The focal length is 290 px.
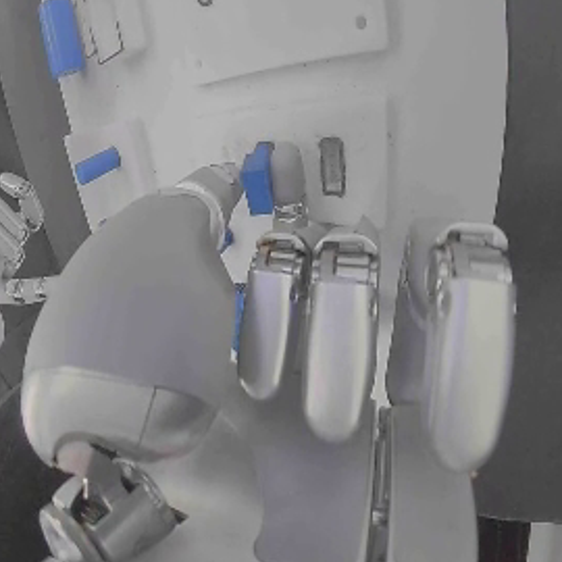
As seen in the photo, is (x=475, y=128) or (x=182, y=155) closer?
(x=475, y=128)

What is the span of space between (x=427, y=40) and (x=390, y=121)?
34 mm

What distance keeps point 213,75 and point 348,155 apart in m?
0.081

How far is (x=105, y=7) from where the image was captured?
125 mm

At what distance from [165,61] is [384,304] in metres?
0.186

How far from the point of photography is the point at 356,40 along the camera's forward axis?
0.318 ft

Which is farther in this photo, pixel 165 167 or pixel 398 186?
pixel 165 167

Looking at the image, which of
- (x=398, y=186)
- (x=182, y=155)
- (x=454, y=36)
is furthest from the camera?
(x=182, y=155)

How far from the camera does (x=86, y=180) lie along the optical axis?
0.182 meters

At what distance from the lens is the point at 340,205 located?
0.139 meters

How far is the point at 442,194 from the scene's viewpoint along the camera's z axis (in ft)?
0.396

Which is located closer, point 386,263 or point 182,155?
point 386,263

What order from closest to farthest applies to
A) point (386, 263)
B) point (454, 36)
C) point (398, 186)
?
1. point (454, 36)
2. point (398, 186)
3. point (386, 263)

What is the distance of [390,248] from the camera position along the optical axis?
14.6 cm

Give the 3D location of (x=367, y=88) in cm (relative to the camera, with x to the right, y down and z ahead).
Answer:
(4.2, -6.7, 11.3)

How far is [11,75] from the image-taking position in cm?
31.5

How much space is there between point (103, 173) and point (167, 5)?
0.406ft

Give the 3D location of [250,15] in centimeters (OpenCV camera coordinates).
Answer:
(-1.1, -9.9, 10.8)

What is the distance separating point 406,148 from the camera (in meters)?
0.118

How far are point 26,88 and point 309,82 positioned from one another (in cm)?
50.6

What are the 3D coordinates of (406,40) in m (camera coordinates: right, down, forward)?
(0.057, -0.076, 0.095)

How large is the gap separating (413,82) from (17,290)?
0.333m

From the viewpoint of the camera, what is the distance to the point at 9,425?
797 mm
